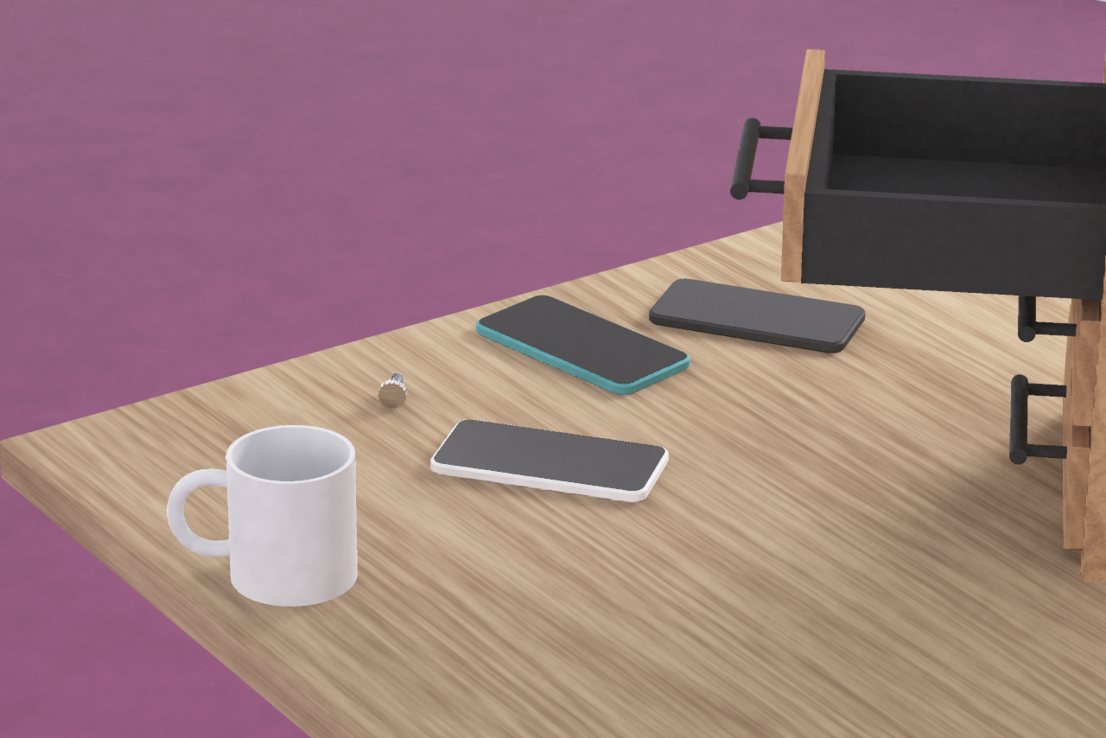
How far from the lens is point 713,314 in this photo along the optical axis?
2.54 metres

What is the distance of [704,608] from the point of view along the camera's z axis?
2.18 meters

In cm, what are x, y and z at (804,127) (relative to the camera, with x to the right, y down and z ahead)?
(15.3, -14.7, 220.9)

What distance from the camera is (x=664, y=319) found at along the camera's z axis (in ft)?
8.33

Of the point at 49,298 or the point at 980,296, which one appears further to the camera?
the point at 49,298

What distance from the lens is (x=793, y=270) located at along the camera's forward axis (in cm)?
217.0

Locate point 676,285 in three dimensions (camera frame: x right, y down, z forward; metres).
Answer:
(0.088, -0.059, 2.585)

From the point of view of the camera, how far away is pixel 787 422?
2.41 m

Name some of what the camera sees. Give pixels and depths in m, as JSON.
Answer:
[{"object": "phone", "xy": [550, 461], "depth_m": 2.339}]

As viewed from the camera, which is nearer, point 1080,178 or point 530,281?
point 1080,178

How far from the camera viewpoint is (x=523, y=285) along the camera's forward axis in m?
4.41

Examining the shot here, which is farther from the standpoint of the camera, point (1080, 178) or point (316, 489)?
point (1080, 178)

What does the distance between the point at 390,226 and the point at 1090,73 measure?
1.10m

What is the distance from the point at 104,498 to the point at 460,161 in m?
2.49

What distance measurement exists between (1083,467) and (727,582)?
0.742 feet

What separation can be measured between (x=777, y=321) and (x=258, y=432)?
0.47 m

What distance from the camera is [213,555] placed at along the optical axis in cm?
220.2

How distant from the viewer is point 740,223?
4.59 m
